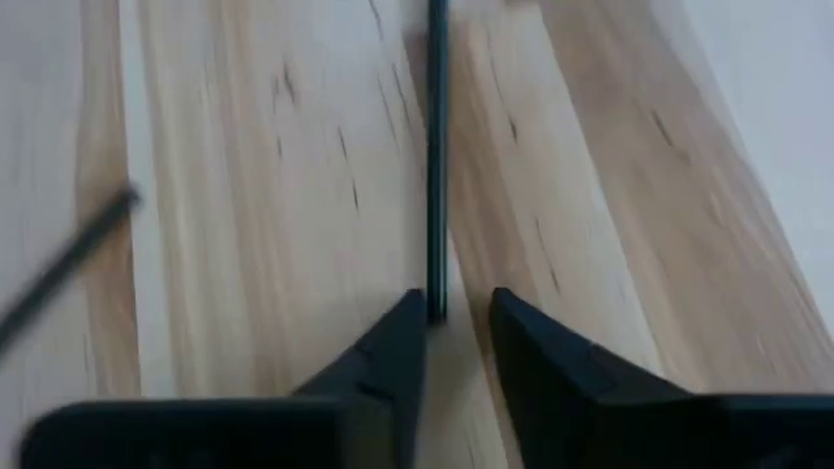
Question: How far to the side of the end effector does the thin dark brush handle @ [437, 156] lie?
Answer: Left by 0.7 cm.

Question: Gripper vs the thin dark brush handle @ [437, 156] in the camera picture: move up or move down to point straight at it?
Answer: Up.

Question: how far do I still have to push forward to be even with the thin dark brush handle @ [437, 156]
Answer: ~2.2 cm.

